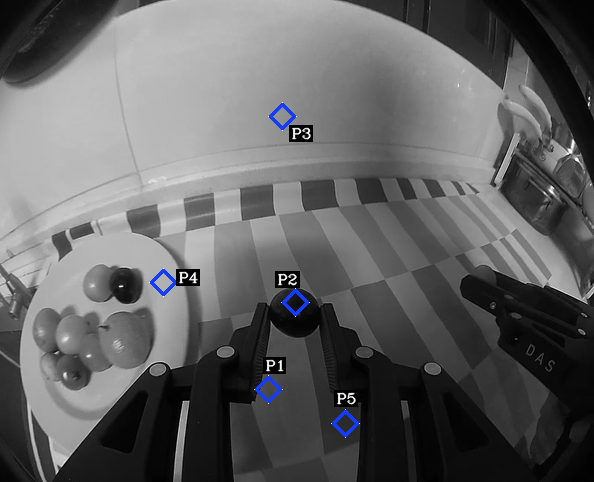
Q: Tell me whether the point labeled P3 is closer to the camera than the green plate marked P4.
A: No
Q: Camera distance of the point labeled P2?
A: About 4.4 inches from the camera.
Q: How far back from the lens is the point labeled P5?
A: About 4.5 inches from the camera.
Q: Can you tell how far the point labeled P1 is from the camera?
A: I'd say 5.1 inches.
